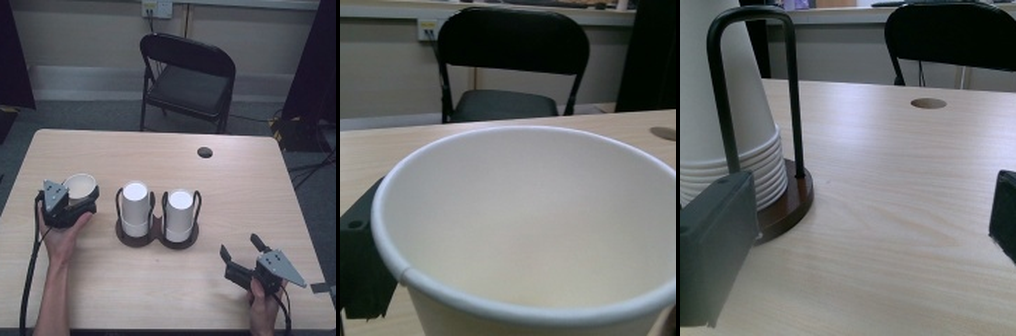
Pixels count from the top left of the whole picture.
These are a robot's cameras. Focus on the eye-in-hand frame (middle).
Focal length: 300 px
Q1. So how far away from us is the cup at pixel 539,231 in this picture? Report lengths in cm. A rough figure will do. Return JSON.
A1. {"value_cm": 12}

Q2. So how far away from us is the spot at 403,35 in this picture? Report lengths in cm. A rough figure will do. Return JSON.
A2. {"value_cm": 125}

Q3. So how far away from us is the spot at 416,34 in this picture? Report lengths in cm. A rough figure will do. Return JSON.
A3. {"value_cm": 126}

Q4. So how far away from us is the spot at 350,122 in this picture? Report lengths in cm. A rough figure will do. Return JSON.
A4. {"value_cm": 133}

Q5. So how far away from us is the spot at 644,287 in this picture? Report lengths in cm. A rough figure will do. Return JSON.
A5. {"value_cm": 8}

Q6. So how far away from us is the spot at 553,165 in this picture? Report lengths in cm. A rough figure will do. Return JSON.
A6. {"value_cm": 11}

